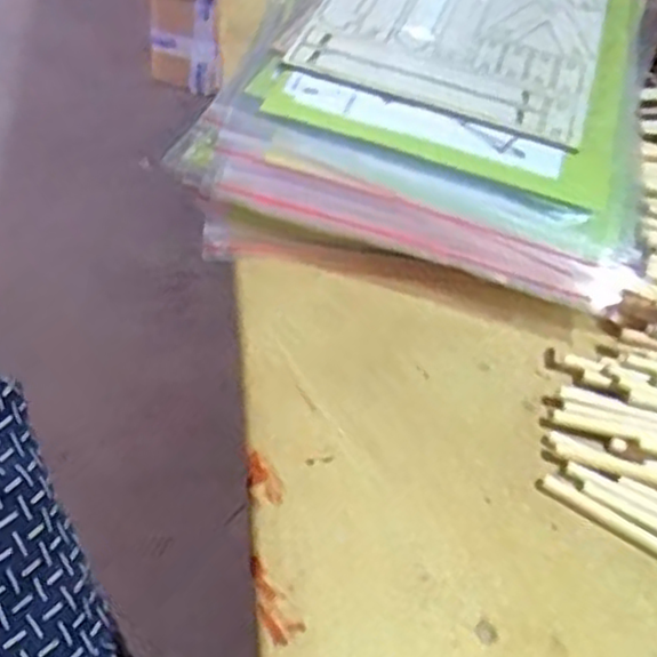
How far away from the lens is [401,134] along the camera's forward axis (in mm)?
346

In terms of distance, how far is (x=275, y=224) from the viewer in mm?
338

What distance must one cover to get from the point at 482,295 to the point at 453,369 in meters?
0.038

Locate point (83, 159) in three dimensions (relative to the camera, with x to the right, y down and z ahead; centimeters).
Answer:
(-48.9, -33.8, 165.3)

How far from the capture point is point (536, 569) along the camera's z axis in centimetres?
26.7

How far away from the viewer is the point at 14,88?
1796 mm

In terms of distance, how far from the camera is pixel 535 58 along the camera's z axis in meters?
0.395

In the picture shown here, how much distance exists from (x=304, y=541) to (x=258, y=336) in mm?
88

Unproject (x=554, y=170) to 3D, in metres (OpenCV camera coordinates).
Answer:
(0.090, -0.063, 0.341)

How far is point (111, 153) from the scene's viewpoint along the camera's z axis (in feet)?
5.323

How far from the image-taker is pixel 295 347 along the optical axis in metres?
0.312

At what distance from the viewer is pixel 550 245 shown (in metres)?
0.324

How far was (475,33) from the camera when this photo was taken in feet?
1.363

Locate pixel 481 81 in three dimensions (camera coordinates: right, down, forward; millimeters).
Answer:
(67, -109, 378)

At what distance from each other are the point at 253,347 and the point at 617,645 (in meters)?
0.156

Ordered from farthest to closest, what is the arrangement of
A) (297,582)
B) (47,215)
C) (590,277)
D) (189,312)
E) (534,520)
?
(47,215) > (189,312) > (590,277) > (534,520) > (297,582)

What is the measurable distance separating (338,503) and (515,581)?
2.35 inches

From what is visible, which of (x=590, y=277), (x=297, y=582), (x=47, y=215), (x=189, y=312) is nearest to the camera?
(x=297, y=582)

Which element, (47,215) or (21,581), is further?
(47,215)

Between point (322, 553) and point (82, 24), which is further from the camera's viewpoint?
point (82, 24)

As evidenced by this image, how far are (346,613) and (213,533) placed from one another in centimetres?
126.7

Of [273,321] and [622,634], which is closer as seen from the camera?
[622,634]

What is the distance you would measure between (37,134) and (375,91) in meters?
1.548
